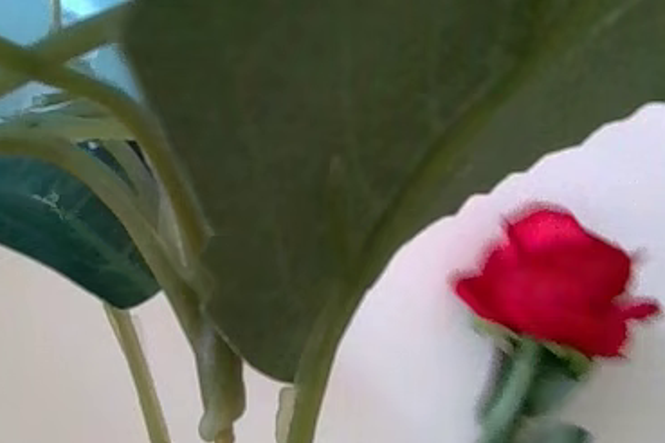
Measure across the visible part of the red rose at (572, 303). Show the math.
True size ≈ 7.2 cm
Edge pixels: (505, 240), (620, 348)
Apparent size = √((620 − 505)² + (348 − 240)²) = 158 px
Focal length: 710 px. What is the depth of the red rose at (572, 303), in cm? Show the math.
Distance = focal length × true size / apparent size = 710 × 7.2 / 158 = 32.4 cm
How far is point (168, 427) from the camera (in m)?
0.35
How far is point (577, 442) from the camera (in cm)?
34.1
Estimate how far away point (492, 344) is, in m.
0.38
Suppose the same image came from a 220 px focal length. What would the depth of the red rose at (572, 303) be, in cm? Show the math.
Distance = focal length × true size / apparent size = 220 × 7.2 / 158 = 10.0 cm
